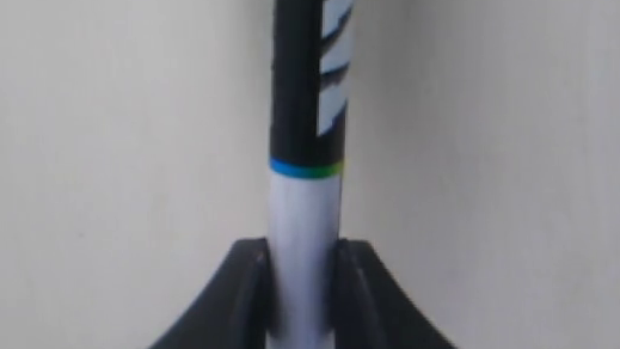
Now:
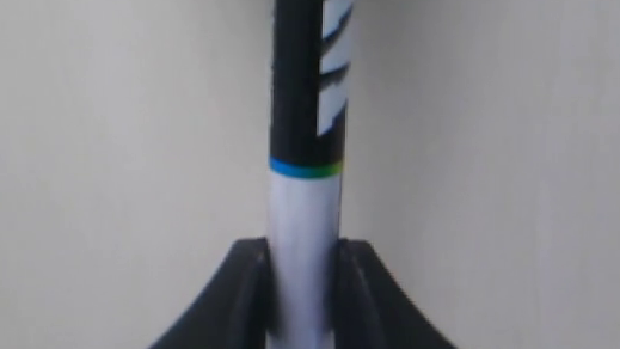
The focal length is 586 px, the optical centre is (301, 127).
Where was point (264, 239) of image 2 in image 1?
on the gripper
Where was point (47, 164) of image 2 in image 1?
[64, 67]
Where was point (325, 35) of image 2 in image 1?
moved
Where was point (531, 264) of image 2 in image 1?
[584, 100]
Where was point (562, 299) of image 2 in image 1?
[619, 135]
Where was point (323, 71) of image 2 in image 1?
moved
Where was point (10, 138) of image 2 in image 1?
[26, 44]
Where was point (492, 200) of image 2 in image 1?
[539, 33]
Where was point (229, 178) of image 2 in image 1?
[256, 54]
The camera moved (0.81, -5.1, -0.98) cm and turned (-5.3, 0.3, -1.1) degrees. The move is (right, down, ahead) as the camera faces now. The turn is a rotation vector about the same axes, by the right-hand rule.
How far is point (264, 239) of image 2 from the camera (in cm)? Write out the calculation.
Match in image 1: it moves with the camera, so can't triangulate
Depth by eye ≈ 11.5 cm
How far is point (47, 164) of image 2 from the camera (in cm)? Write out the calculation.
Match in image 1: (64, 67)
Lens distortion: small
Without the rotation = (64, 67) rotated by (5.3, -0.3, 1.1) degrees = (59, 7)
Parallax in y = 7 − 164 = -157 px
Pixels from centre = 7 − 127 = -120 px
Depth = (focal length × move down − pixels from centre × move ahead) ÷ parallax = (586 × (-5.1) − (-120) × (-0.98)) ÷ (-157) = (-2988.6 − 117.6) ÷ (-157) = -3106.2 ÷ (-157) = 19.8 cm
